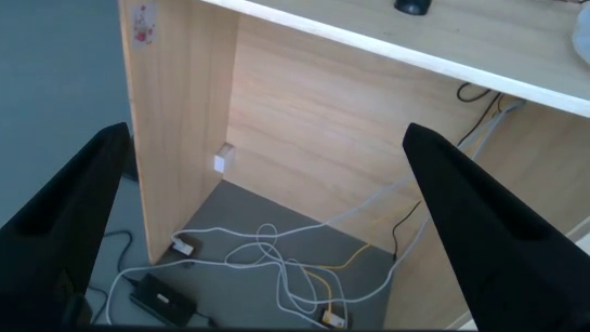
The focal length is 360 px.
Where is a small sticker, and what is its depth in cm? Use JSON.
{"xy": [143, 11], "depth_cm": 63.4}
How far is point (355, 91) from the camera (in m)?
1.00
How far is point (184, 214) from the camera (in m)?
1.25
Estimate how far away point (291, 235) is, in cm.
131.7
